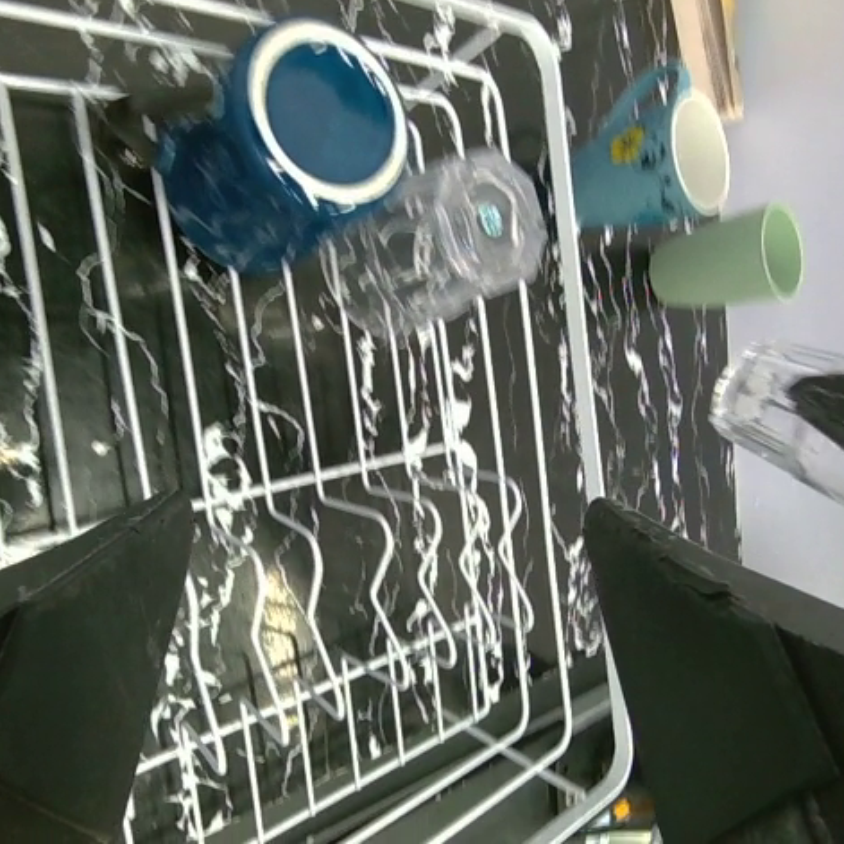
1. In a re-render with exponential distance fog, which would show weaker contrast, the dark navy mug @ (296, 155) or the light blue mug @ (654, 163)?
The light blue mug
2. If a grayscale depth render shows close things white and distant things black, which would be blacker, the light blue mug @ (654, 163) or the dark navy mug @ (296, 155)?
The light blue mug
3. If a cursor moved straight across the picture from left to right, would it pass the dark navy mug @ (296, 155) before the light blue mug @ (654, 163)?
Yes
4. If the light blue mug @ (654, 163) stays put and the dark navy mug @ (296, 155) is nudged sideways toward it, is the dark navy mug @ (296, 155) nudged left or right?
Right
